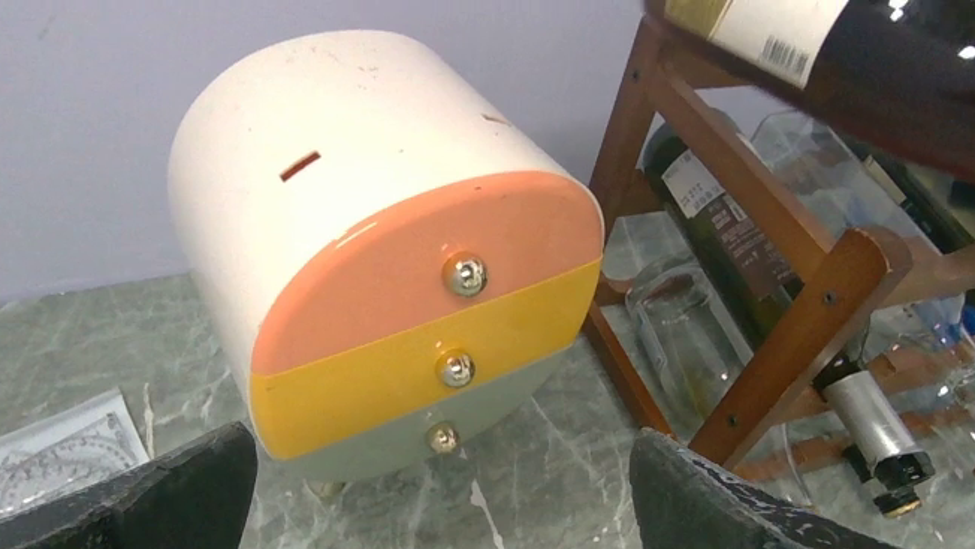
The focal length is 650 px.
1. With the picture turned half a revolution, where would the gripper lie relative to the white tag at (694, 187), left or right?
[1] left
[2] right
2
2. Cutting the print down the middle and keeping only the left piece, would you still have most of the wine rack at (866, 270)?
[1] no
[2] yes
1
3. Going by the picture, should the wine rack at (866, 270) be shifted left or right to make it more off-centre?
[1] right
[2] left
1
